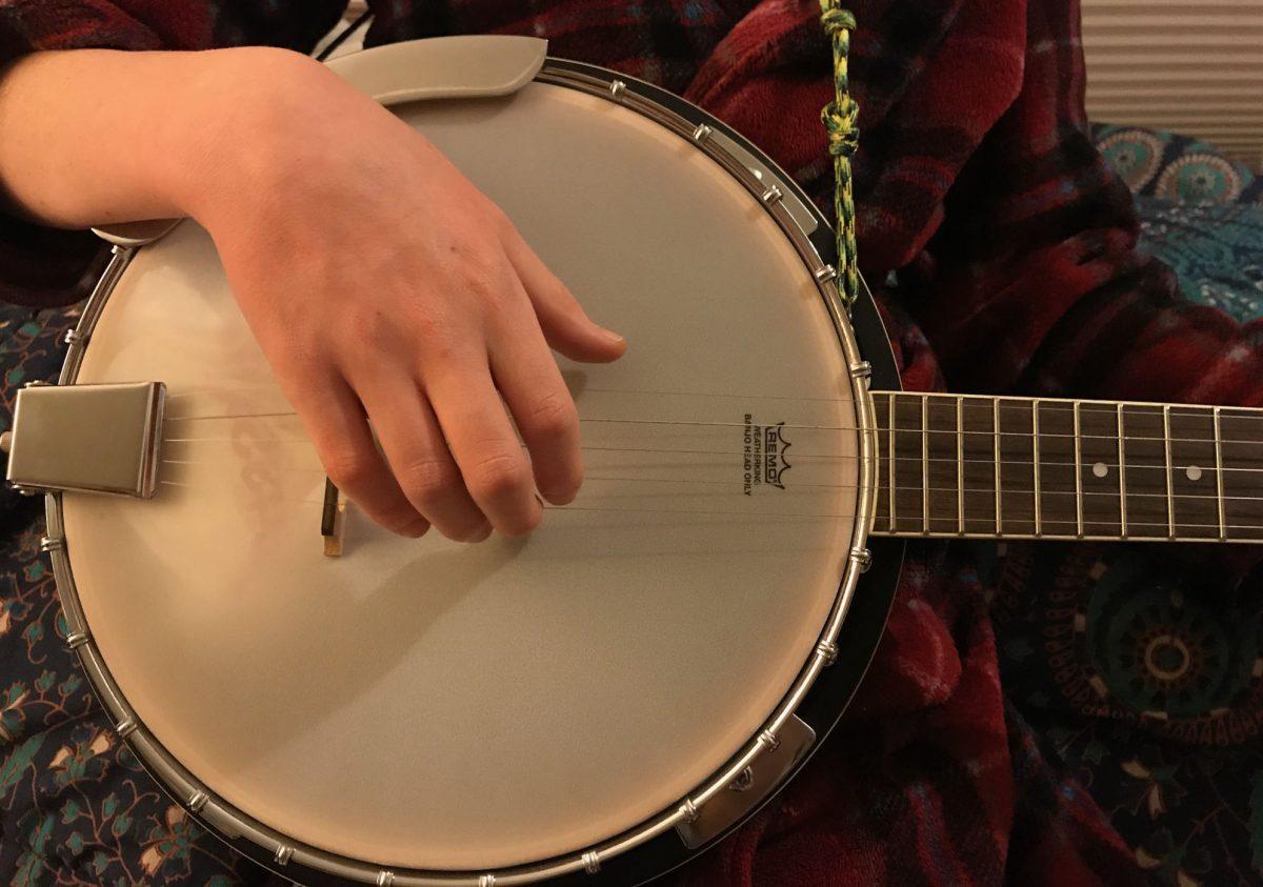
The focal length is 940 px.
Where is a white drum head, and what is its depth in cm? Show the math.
Location: (493, 626)
Endpoints: (158, 740), (827, 316)
Size in pixels = √((827 - 158)² + (740 - 316)²) = 792 px
Actual size ≈ 27.2 cm
Distance = focal length · actual size / size in pixels = 940 · 27.2 / 792 = 32.3 cm
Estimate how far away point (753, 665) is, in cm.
31.9
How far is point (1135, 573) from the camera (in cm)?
44.0
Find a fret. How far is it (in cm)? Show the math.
Location: (908, 464)
Endpoints: (908, 395), (909, 532)
Size in pixels = √((909 - 908)² + (532 - 395)²) = 137 px
Actual size ≈ 4.9 cm
Distance = focal length · actual size / size in pixels = 940 · 4.9 / 137 = 33.6 cm
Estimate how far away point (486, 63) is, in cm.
34.7
